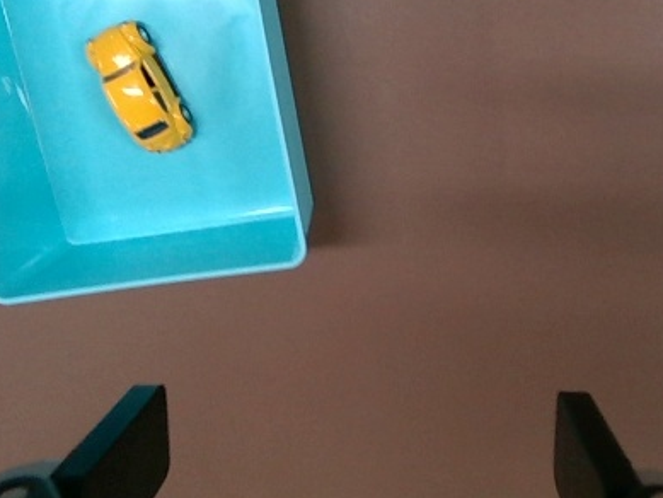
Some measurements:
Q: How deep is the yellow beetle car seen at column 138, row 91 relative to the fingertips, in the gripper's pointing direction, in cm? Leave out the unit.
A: 35.5
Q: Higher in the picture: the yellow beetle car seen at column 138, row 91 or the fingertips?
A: the yellow beetle car seen at column 138, row 91
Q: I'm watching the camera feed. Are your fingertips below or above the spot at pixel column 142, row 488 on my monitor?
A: above
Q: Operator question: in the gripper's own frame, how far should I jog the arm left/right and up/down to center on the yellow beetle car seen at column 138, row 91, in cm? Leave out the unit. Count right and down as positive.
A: (-19.6, -10.0)
